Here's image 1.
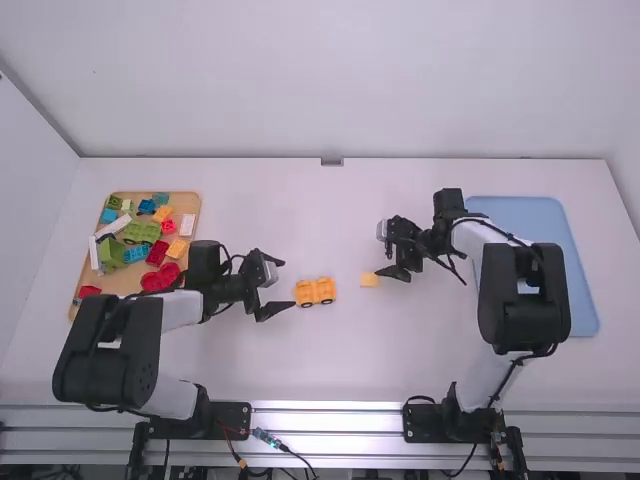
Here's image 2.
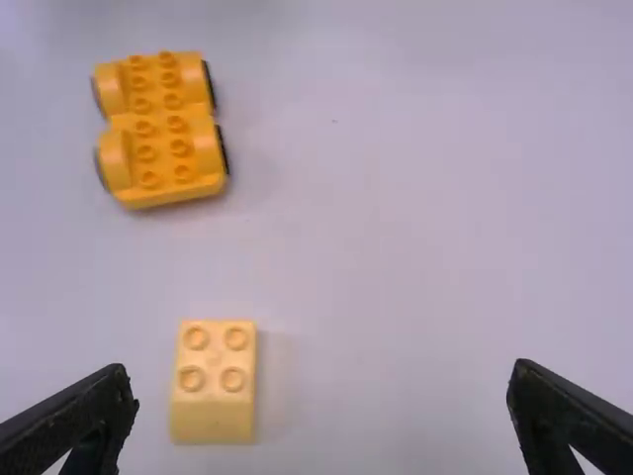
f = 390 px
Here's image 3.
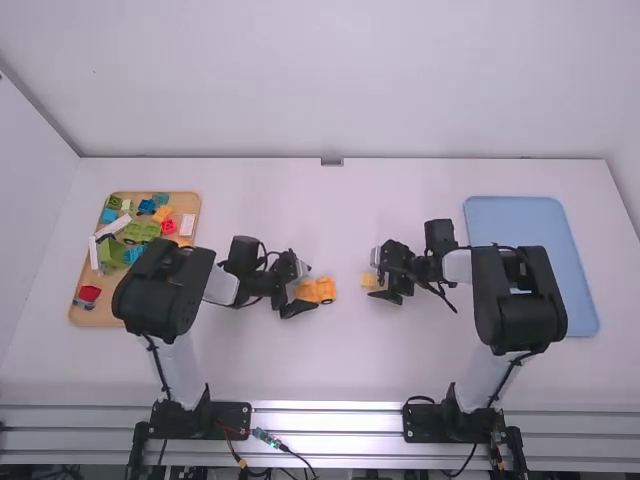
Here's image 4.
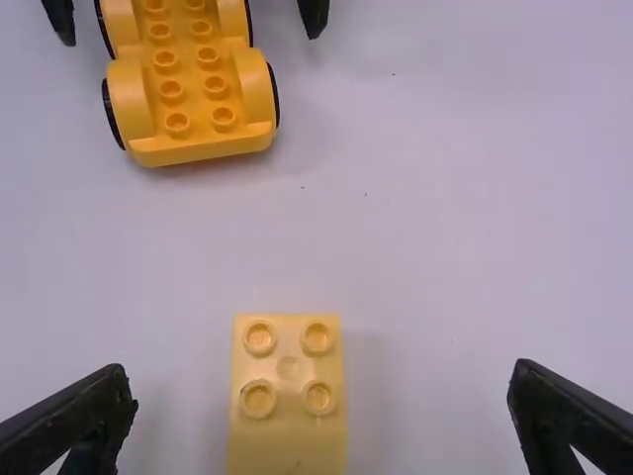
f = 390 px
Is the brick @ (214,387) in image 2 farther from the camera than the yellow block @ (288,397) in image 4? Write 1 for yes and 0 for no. 1
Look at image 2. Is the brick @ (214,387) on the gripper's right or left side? left
